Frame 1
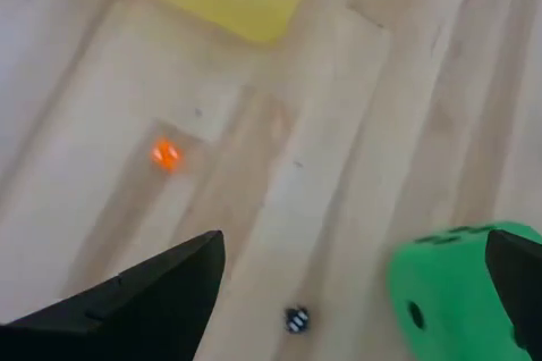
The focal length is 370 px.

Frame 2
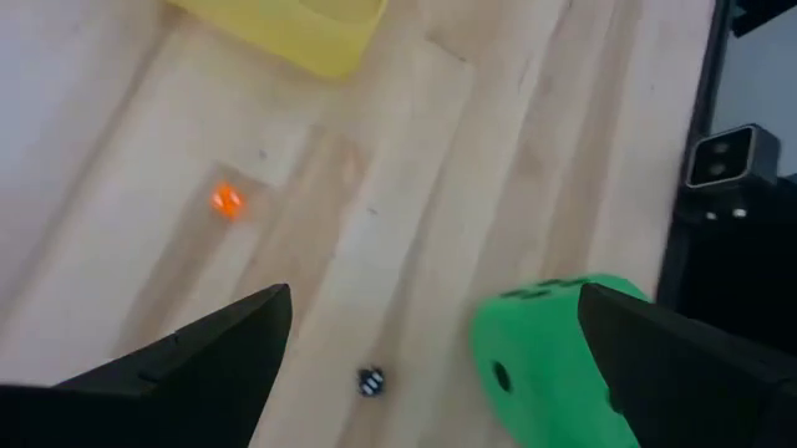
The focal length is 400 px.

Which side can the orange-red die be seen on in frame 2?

left

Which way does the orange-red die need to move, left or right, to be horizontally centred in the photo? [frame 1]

right

